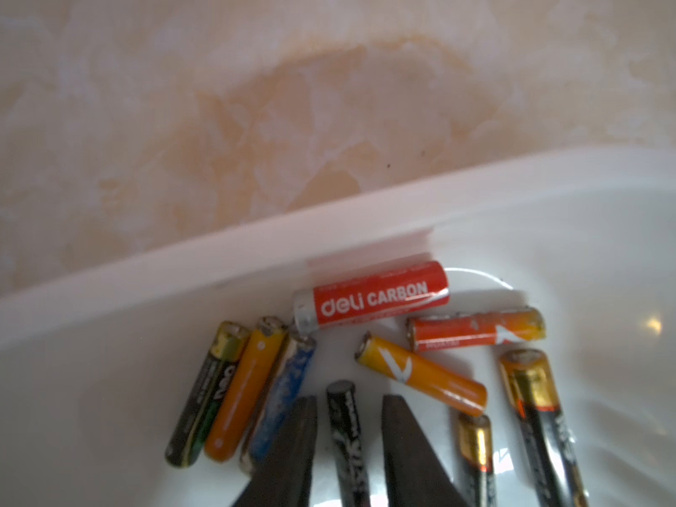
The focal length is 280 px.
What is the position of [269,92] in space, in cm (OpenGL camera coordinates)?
(-2.5, 5.5, -10.5)

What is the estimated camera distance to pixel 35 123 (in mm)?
106

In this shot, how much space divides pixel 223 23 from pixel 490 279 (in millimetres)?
130

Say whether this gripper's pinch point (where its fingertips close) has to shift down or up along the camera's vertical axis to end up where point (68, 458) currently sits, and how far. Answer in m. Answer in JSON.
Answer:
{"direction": "down", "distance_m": 0.018}

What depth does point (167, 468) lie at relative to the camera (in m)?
0.104

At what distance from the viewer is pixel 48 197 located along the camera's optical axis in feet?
0.345

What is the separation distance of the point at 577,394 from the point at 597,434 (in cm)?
1.5

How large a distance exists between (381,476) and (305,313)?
0.204 ft

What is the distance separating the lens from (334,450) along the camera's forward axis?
0.310ft

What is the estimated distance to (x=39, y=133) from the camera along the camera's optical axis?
4.16 inches

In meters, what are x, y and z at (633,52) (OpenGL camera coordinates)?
(0.112, 0.071, -0.103)

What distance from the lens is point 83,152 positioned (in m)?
0.105

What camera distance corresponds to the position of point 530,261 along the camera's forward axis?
10.0 cm

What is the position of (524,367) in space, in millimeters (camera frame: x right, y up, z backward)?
(59, -34, -89)

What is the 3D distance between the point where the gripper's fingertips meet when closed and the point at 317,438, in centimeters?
1.7

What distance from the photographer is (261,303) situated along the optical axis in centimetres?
10.4

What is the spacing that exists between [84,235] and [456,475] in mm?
155

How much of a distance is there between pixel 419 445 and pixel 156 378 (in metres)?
0.091

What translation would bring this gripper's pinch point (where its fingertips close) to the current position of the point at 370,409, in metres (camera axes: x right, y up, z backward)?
(0.008, -0.002, -0.004)

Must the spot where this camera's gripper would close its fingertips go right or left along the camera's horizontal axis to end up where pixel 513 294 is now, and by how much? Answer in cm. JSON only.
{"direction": "right", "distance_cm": 5.9}

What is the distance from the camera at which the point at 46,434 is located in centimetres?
10.4
